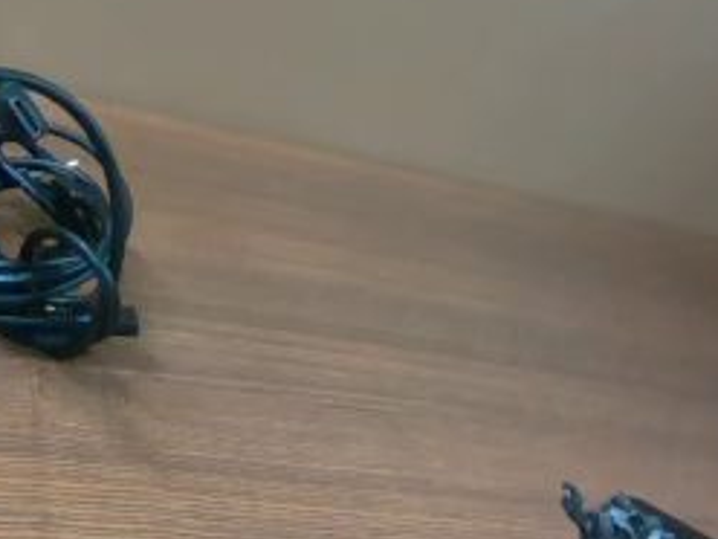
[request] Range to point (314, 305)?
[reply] In this image, the depth of point (314, 305) is roughly 0.505 m.
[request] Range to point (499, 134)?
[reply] In this image, the depth of point (499, 134) is roughly 0.753 m.
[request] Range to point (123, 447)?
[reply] In this image, the depth of point (123, 447) is roughly 0.356 m.
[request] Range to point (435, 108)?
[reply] In this image, the depth of point (435, 108) is roughly 0.718 m.
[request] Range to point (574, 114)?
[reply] In this image, the depth of point (574, 114) is roughly 0.765 m.
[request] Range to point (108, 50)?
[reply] In this image, the depth of point (108, 50) is roughly 0.601 m.
